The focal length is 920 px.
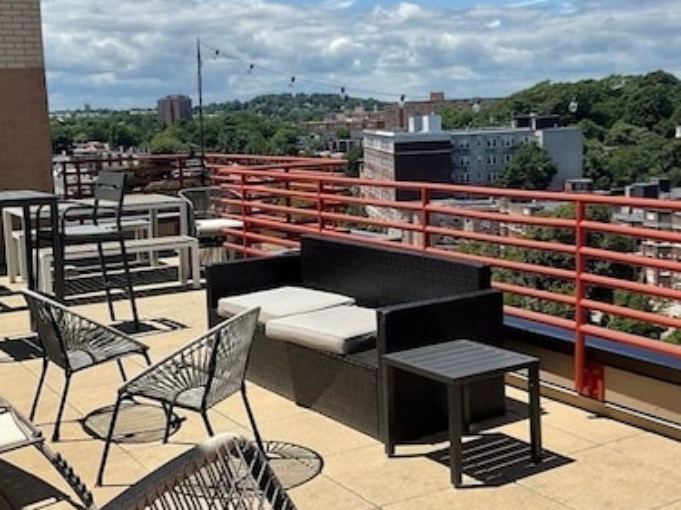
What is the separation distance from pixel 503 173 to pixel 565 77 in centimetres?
4007

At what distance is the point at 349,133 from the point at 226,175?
33.4 m

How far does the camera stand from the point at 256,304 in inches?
203

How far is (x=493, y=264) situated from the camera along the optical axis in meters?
4.78

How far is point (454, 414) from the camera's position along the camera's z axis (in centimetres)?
362

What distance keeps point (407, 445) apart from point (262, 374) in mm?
1213

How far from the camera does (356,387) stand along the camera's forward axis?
429 centimetres

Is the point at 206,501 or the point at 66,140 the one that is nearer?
the point at 206,501

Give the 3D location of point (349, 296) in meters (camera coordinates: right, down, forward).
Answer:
(0.05, 0.24, 5.28)

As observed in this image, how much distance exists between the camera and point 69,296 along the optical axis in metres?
7.80

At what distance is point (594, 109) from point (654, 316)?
2547 inches

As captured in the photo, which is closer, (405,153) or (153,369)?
(153,369)

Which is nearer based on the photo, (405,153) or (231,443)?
(231,443)

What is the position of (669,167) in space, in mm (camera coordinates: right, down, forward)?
(18483, -4915, 52342)

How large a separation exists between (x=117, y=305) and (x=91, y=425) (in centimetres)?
311

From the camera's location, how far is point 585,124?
193 feet

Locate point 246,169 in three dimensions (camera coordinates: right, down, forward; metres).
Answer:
(-0.89, -0.80, 8.63)

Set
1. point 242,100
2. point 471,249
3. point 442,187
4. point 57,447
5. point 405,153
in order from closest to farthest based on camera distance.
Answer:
1. point 57,447
2. point 442,187
3. point 471,249
4. point 405,153
5. point 242,100

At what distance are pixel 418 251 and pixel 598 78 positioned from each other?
2971 inches

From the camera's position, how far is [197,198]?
1033 centimetres

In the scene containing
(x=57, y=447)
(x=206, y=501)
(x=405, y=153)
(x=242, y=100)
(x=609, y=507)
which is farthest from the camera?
(x=242, y=100)

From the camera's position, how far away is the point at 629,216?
28.8 m

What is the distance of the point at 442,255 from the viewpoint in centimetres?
506
